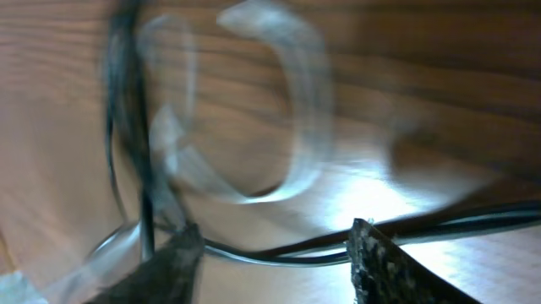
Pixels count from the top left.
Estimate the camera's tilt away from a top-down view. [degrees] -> 37 deg
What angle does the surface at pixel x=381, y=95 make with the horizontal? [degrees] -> 0 deg
